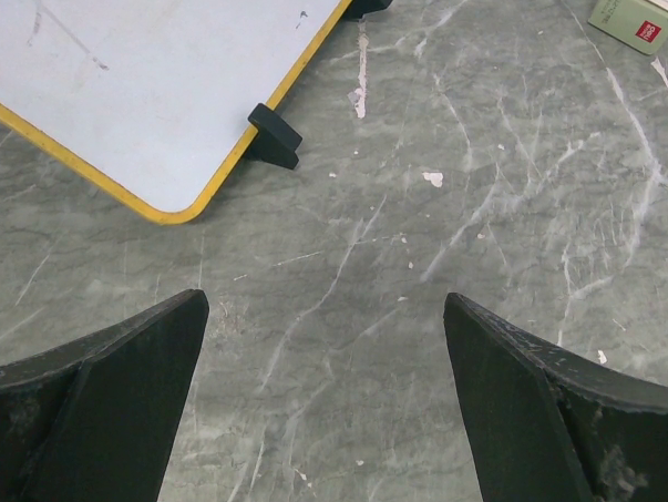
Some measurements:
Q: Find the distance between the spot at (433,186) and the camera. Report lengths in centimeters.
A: 26.6
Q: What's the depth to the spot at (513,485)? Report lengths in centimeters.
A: 8.8
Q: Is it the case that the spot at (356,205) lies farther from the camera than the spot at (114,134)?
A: yep
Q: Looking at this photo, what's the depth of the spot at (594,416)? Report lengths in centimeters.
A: 6.0
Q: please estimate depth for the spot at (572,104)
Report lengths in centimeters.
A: 29.7
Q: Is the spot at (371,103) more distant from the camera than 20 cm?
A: yep
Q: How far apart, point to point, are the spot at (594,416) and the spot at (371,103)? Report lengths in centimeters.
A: 26.4
